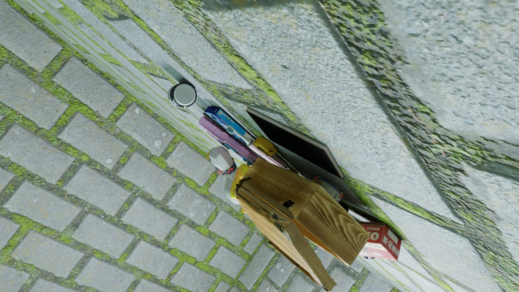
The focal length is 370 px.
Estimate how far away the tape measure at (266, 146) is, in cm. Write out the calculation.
Endpoints: (256, 139), (275, 153)
Real size: about 6.4 cm
Apparent size = sqrt((275 - 256)^2 + (153 - 139)^2) = 24 px
Distance from the camera = focal length * real size / apparent size = 370 * 6.4 / 24 = 98.7 cm
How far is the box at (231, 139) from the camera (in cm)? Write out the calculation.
Endpoints: (200, 117), (255, 161)
Real size: about 21.9 cm
Apparent size = sqrt((255 - 200)^2 + (161 - 117)^2) = 70 px
Distance from the camera = focal length * real size / apparent size = 370 * 21.9 / 70 = 115.8 cm
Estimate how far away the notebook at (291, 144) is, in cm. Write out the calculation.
Endpoints: (246, 109), (343, 178)
Real size: about 24.9 cm
Apparent size = sqrt((343 - 246)^2 + (178 - 109)^2) = 119 px
Distance from the camera = focal length * real size / apparent size = 370 * 24.9 / 119 = 77.4 cm
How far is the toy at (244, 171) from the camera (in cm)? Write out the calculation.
Endpoints: (227, 195), (291, 168)
Real size: about 20.8 cm
Apparent size = sqrt((291 - 227)^2 + (195 - 168)^2) = 69 px
Distance from the camera = focal length * real size / apparent size = 370 * 20.8 / 69 = 111.5 cm
